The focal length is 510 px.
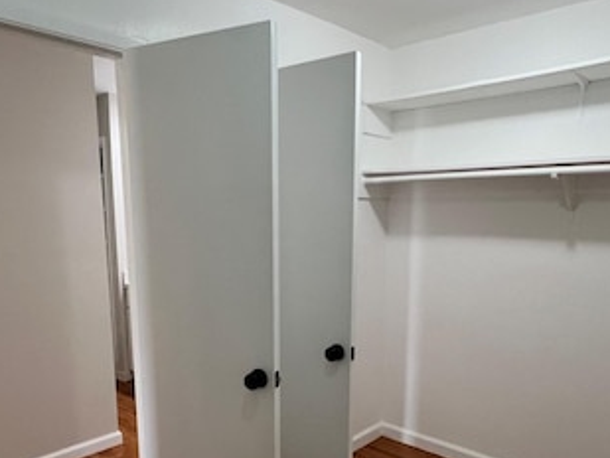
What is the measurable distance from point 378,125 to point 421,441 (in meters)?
1.92

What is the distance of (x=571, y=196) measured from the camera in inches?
97.4

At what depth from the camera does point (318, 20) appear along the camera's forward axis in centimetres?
274

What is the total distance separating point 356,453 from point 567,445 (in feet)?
3.87

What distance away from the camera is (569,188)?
2.44m

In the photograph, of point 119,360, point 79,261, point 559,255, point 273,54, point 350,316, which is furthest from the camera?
point 119,360

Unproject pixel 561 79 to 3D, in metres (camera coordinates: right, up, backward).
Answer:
(1.15, 0.64, -2.44)

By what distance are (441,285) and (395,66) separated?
1314 mm

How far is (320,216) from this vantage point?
6.88ft

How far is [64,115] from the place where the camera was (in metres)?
2.98

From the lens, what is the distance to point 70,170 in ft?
9.84

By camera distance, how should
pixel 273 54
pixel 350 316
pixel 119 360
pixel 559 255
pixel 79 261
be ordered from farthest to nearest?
1. pixel 119 360
2. pixel 79 261
3. pixel 559 255
4. pixel 350 316
5. pixel 273 54

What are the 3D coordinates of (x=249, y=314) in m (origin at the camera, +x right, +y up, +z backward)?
(-0.18, -0.29, -1.68)

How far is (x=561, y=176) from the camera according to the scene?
2414 mm

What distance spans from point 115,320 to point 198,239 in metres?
3.10

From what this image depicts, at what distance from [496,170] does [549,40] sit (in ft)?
2.24

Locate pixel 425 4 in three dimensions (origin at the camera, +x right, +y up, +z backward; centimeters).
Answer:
(55, 100, -254)

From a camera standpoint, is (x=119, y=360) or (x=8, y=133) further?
(x=119, y=360)

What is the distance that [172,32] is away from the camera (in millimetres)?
2132

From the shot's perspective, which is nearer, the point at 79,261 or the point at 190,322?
the point at 190,322

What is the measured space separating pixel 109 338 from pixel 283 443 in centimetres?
148

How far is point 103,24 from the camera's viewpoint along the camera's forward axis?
192 centimetres

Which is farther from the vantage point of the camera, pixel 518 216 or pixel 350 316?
pixel 518 216
